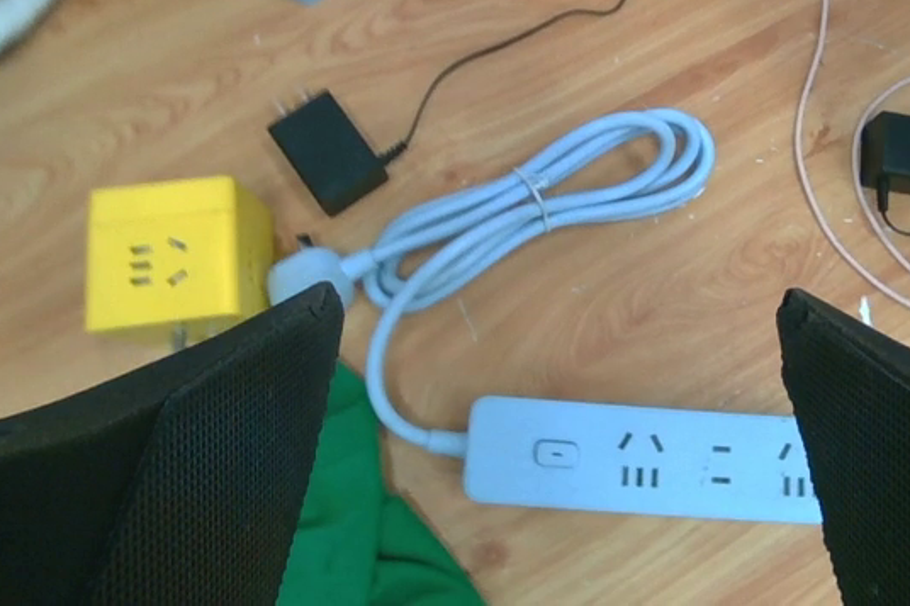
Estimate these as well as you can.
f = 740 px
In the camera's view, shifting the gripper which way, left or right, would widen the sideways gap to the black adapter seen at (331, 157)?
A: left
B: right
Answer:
B
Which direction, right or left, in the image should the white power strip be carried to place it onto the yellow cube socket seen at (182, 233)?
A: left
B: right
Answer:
A
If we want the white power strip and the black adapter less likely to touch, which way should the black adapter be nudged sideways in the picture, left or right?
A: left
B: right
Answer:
A
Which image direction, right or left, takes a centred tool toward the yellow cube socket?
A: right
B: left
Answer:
B
